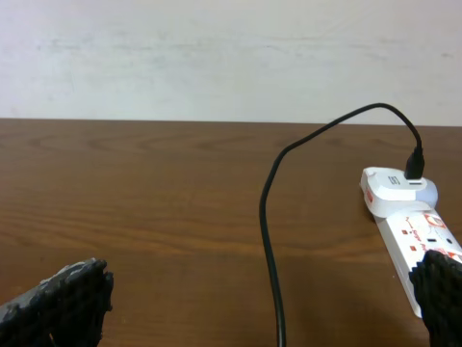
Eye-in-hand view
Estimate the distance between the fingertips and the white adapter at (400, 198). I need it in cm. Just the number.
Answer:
28.3
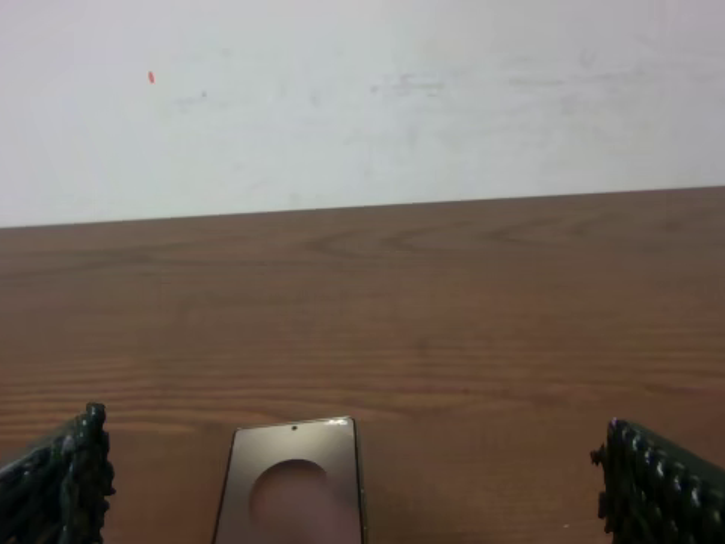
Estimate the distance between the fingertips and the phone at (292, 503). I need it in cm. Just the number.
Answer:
20.3
